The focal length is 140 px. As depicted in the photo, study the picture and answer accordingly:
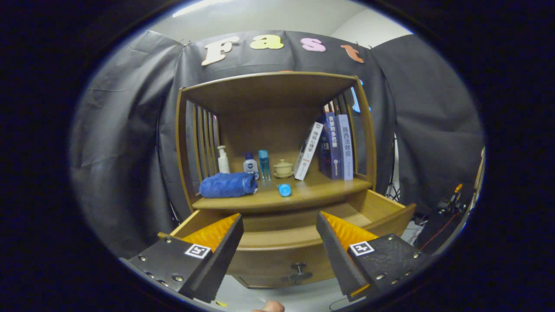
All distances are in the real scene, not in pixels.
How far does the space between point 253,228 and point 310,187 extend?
23.1 centimetres

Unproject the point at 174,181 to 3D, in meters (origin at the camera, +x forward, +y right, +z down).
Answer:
(0.594, -0.567, 0.119)

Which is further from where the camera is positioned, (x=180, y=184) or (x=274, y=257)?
(x=180, y=184)

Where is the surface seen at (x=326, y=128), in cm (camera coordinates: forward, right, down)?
(47.6, 16.4, -13.7)

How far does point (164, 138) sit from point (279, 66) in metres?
0.806

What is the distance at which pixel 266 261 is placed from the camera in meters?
0.184

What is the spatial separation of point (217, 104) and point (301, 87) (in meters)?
0.327

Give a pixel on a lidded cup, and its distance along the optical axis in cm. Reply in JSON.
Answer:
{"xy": [284, 168], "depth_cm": 57.9}

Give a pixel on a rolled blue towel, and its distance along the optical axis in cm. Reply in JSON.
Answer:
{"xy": [228, 184], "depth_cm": 37.9}

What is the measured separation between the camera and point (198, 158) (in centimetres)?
41.4

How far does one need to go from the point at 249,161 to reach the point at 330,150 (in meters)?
0.332

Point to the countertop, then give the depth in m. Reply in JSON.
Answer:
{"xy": [320, 189], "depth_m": 0.391}

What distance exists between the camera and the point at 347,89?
40.9 centimetres

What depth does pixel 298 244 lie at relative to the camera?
0.187 m

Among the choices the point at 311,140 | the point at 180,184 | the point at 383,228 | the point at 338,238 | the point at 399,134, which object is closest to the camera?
the point at 338,238

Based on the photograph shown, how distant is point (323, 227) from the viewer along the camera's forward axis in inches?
4.56

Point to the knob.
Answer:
(300, 270)

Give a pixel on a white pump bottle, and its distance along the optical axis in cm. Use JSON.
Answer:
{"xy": [223, 160], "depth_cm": 56.0}

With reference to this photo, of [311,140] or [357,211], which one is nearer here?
[357,211]

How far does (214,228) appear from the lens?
10.3 centimetres

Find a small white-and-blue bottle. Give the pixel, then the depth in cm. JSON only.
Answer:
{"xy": [250, 165], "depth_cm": 60.1}

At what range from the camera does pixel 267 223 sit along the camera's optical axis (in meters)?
0.415

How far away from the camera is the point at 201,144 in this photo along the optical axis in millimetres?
448
